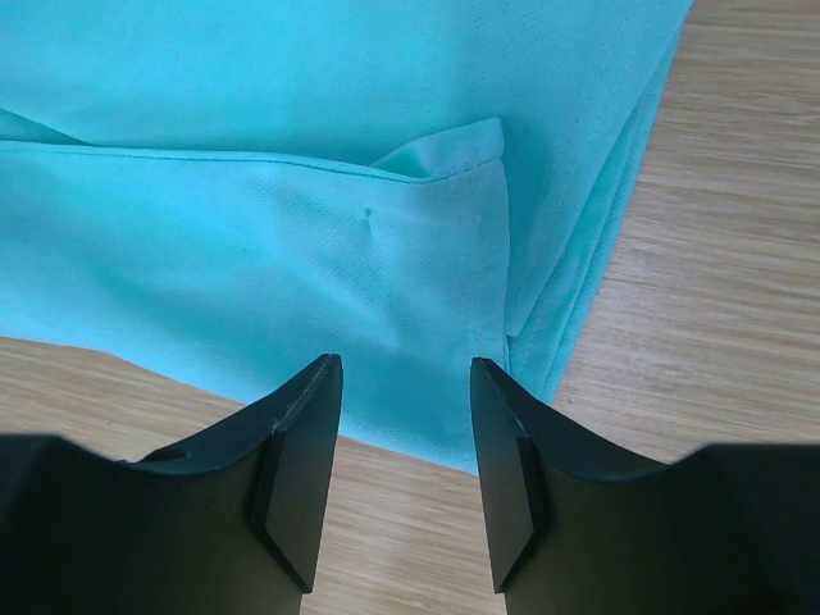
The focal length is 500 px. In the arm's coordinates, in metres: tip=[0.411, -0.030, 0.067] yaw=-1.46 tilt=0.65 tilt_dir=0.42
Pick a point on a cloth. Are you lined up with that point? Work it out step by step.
Cloth: pixel (172, 131)
Going straight down, the gripper lands at: (423, 335)
Error right in the image ≈ -0.101 m
Error up in the image ≈ 0.071 m
Image right, in the arm's axes = (cos(yaw), sin(yaw)) = (cos(-1.46), sin(-1.46)) = (0.111, -0.994)
Image up, in the arm's axes = (-sin(yaw), cos(yaw)) = (0.994, 0.111)
Move = error right × image right + error up × image up = -0.101 × (0.111, -0.994) + 0.071 × (0.994, 0.111) = (0.059, 0.108) m
New position = tip + move = (0.411, -0.030) + (0.059, 0.108) = (0.470, 0.078) m
Length of the move = √(0.059² + 0.108²) = 0.123 m
Lined up (within 0.02 m)? 0.123 ≥ 0.02, so no
